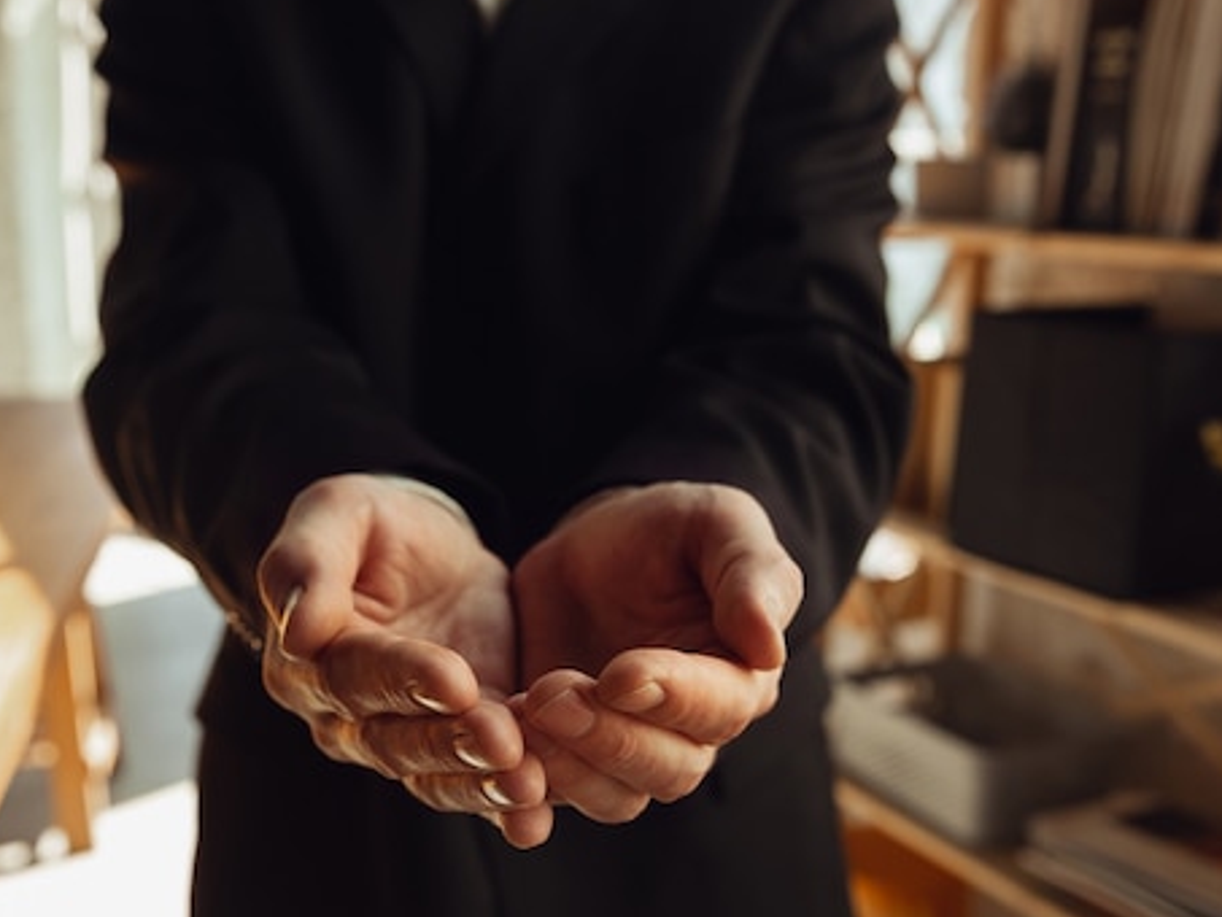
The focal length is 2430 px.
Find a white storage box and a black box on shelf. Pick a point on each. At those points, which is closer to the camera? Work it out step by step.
White storage box: at (969, 745), depth ~ 241.7 cm
Black box on shelf: at (1112, 443), depth ~ 217.3 cm
Compare the depths: 217.3 < 241.7
Answer: black box on shelf
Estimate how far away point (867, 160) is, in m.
1.495
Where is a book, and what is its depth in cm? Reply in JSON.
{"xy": [1158, 853], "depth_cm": 224.1}
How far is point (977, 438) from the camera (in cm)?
234.2
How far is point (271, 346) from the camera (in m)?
1.428
